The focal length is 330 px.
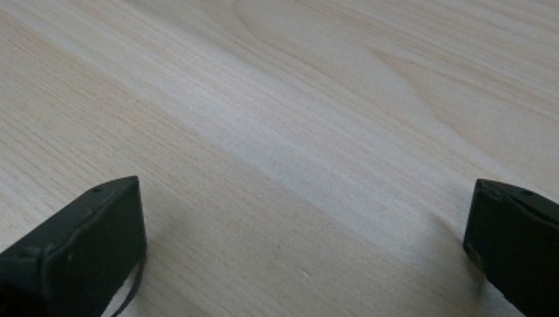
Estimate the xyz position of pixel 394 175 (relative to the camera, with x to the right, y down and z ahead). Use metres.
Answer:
(0.037, 0.005, 0.108)

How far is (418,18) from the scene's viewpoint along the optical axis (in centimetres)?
14.3

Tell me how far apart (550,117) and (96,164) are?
0.160 m

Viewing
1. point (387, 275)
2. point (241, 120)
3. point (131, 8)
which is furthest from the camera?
point (131, 8)

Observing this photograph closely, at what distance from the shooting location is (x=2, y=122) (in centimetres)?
11.6

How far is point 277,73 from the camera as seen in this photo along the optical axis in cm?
12.8

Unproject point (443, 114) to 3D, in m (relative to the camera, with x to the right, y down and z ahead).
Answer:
(0.059, -0.016, 0.120)

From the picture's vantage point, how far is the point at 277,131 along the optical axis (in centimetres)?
11.5

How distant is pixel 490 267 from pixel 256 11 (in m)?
0.127

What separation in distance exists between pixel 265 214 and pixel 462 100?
84 mm

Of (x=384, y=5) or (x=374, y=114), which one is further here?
(x=384, y=5)

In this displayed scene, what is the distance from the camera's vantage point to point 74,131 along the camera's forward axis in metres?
0.114

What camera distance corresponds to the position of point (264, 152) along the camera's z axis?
4.38 inches

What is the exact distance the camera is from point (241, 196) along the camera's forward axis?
0.104 metres

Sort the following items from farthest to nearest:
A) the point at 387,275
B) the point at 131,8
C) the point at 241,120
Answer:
1. the point at 131,8
2. the point at 241,120
3. the point at 387,275

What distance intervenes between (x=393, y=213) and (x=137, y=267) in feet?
0.255

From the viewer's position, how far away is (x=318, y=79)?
4.98 inches

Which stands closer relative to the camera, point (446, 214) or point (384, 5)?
point (446, 214)

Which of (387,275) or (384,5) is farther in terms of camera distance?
(384,5)

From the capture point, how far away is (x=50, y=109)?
4.67 inches

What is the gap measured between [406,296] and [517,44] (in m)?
0.115

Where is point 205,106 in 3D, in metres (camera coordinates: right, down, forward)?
(-0.027, -0.019, 0.120)
